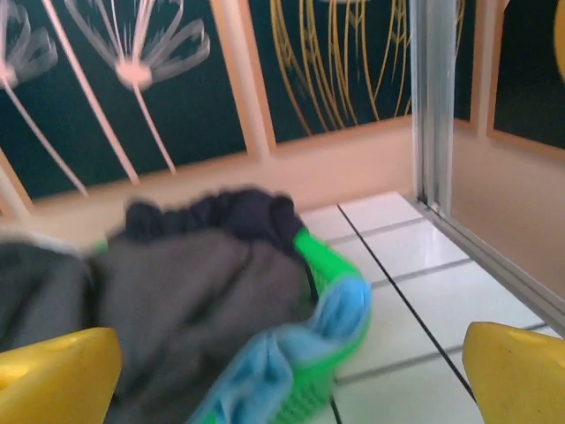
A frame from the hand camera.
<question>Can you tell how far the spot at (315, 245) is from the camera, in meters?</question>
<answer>The z-distance from the camera to the spot at (315, 245) is 0.288m.</answer>
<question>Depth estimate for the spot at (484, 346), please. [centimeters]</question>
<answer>In this image, the depth of the spot at (484, 346) is roughly 8.3cm.</answer>
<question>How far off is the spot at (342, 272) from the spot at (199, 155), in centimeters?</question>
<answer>Between the spot at (199, 155) and the spot at (342, 272), the distance is 31.8cm.</answer>
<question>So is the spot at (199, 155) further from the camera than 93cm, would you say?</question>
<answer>no</answer>
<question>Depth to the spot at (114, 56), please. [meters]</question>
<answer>From the viewpoint of this photo, the spot at (114, 56) is 0.422m away.</answer>
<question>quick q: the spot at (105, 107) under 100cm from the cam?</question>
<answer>yes</answer>
